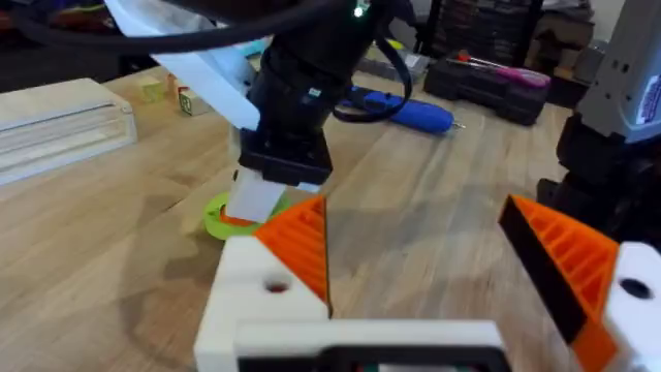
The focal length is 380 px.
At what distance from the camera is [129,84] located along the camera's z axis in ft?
2.099

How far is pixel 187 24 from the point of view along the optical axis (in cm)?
22.2

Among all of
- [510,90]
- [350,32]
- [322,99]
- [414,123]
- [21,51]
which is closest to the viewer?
[350,32]

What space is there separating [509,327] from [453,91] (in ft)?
1.753

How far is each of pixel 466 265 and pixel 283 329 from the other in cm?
34.1

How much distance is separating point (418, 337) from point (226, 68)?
0.694 feet

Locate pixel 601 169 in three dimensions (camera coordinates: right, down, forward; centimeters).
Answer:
(27.4, -2.0, 37.5)

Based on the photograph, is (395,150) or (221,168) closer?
(221,168)

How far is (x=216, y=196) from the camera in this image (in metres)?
0.436

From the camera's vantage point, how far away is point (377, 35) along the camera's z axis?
228 mm

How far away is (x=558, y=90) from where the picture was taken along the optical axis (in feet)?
4.737

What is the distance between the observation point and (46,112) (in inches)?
17.23

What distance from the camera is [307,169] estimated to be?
25.5 cm

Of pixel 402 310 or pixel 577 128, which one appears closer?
pixel 402 310

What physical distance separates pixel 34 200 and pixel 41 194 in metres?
0.011

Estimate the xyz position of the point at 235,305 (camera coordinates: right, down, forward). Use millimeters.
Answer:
(-29, 37, 121)

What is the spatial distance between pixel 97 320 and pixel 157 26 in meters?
0.230

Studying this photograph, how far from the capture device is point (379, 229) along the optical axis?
1.404 feet

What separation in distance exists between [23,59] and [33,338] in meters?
3.145

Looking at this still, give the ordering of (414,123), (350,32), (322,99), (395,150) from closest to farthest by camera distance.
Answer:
(350,32)
(322,99)
(395,150)
(414,123)

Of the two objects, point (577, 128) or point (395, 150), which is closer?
point (577, 128)

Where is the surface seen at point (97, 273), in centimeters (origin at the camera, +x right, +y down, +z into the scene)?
(-20.2, 7.3, 33.0)

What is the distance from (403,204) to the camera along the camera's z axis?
47.4 centimetres
